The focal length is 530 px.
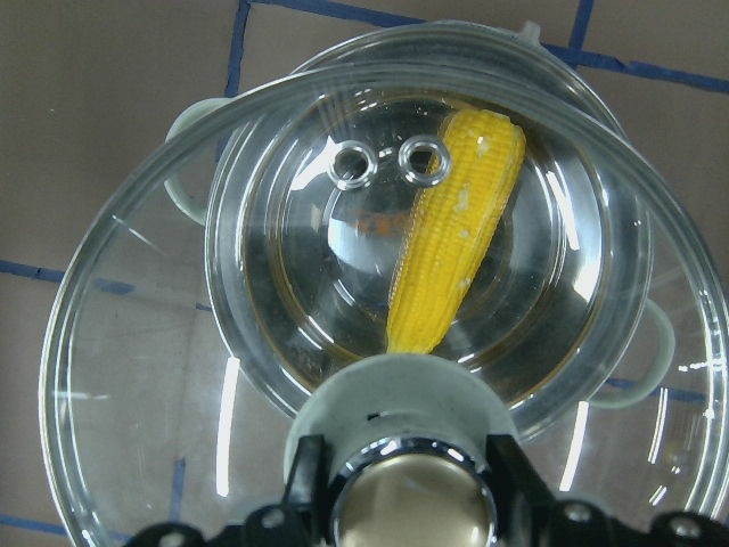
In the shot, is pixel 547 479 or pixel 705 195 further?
pixel 547 479

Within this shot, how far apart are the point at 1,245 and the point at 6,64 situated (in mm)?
142

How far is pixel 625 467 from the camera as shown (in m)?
0.42

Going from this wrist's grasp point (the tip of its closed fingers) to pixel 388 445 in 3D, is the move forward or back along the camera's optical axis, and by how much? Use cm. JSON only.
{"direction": "back", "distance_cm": 2.7}

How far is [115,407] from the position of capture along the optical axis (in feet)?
1.30

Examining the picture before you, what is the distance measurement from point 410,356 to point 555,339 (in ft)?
0.62

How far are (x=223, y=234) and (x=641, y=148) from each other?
31.2cm

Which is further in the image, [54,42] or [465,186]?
[54,42]

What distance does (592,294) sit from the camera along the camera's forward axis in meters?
0.31

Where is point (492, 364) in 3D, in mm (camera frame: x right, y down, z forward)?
(83, 60, 349)

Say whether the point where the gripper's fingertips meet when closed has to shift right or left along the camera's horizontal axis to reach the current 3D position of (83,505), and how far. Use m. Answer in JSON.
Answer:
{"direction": "left", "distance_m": 0.114}

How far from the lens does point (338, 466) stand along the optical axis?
0.446ft

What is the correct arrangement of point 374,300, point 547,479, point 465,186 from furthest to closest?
1. point 547,479
2. point 374,300
3. point 465,186

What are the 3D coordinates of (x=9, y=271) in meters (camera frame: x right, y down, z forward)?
(-0.294, -0.001, 0.434)

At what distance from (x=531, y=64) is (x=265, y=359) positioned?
0.704ft

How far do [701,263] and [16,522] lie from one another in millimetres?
582

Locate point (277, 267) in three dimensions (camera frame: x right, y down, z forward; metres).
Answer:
(-0.053, -0.004, 0.312)

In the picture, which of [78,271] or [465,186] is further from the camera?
[465,186]

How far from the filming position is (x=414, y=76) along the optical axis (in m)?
0.18

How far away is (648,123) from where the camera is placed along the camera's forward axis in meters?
0.39

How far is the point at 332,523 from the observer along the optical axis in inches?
5.14

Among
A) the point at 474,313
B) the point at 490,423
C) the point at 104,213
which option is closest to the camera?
the point at 490,423

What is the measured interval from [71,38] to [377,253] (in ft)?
0.95

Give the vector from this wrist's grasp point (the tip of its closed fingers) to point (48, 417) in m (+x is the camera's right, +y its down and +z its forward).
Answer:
(-0.124, -0.007, 0.025)

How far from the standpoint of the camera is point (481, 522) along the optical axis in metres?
0.13

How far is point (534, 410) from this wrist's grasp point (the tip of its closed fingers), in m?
0.17

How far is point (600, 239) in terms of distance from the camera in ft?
0.99
